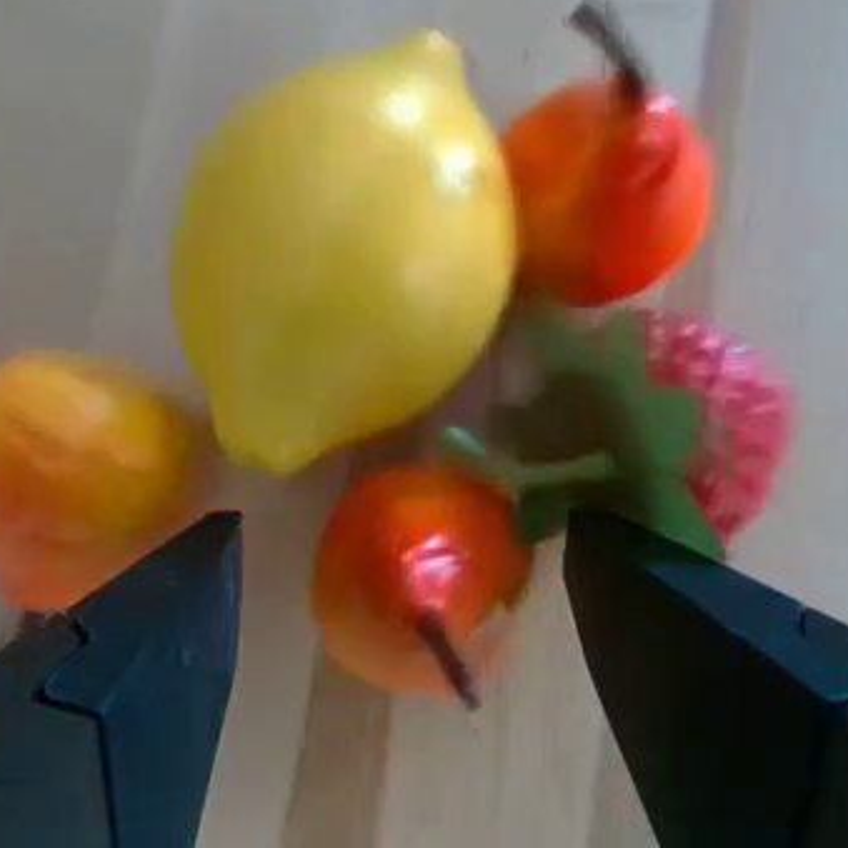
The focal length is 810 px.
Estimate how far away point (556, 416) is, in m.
0.105
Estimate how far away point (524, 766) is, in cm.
11.9
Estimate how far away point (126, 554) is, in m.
0.105
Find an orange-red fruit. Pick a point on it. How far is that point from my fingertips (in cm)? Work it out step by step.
Where the fingertips would meet: at (419, 536), depth ≈ 10.9 cm
Orange-red fruit: at (421, 556), depth ≈ 9.5 cm
Ahead = object depth - fingertip depth = 9.5 - 10.9 = -1.4 cm
Right of the fingertips ≈ -0.1 cm
Down from the fingertips ≈ 0.0 cm
Total distance = √(ahead² + right² + down²) = √((-1.4)² + (-0.1)² + 0.0²) = 1.4 cm
